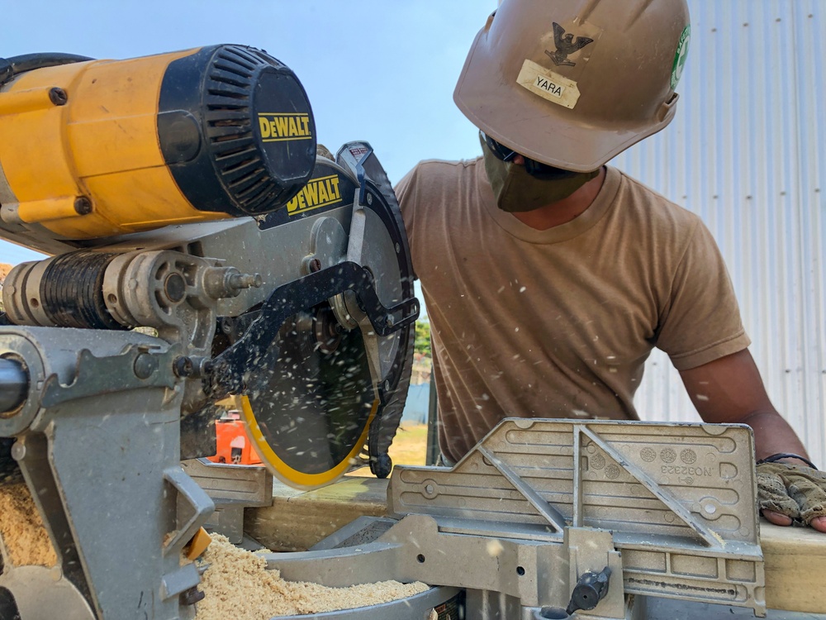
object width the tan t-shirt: 45 centimetres
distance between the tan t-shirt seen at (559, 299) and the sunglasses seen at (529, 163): 25 centimetres
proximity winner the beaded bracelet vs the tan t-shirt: The beaded bracelet
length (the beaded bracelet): 6 centimetres
